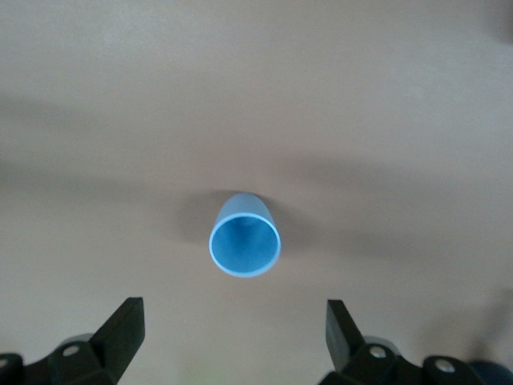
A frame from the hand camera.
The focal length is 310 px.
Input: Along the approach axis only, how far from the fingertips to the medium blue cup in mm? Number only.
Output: 237
